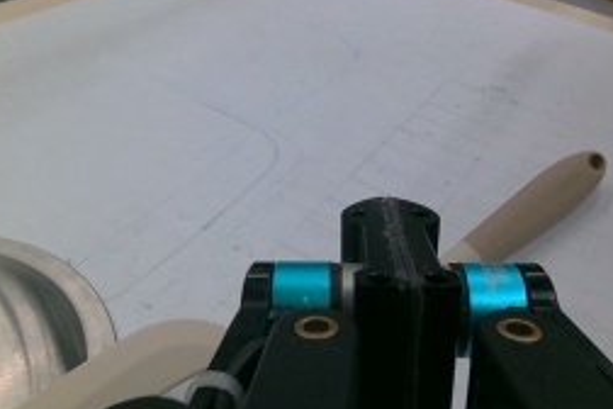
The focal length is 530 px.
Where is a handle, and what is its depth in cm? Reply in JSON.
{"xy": [533, 203], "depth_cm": 24.0}
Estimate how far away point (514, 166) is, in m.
0.290
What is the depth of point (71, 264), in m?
0.204
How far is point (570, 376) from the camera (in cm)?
5.6
